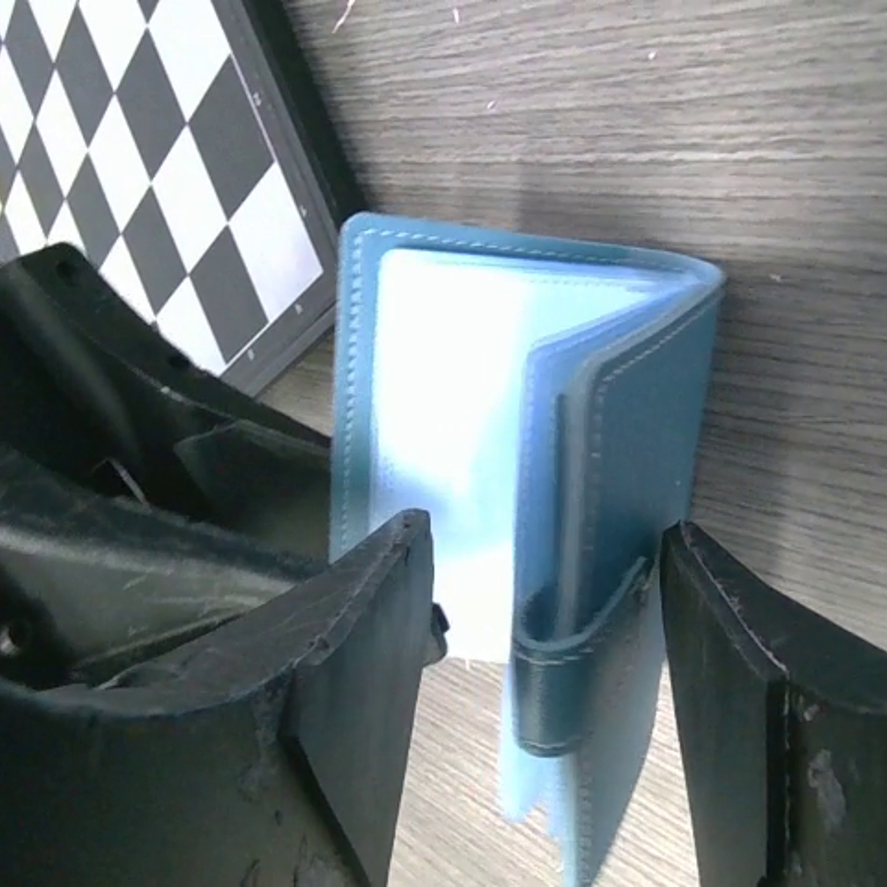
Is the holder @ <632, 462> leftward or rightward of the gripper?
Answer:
Right, as far as I can tell.
